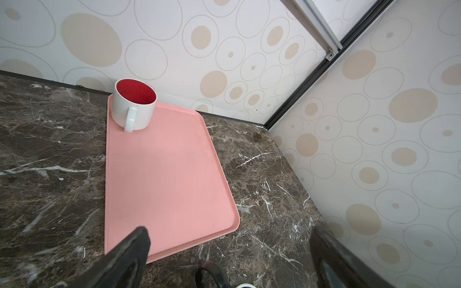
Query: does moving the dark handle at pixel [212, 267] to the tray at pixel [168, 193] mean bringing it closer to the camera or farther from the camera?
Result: Farther
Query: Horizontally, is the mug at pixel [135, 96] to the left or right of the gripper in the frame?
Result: Left
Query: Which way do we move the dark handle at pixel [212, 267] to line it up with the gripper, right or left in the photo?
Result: Right
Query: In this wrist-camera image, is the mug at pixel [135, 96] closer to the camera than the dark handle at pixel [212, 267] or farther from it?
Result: Farther
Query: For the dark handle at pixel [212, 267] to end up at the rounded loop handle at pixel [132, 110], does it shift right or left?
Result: Left
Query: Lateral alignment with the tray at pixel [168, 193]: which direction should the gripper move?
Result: Left
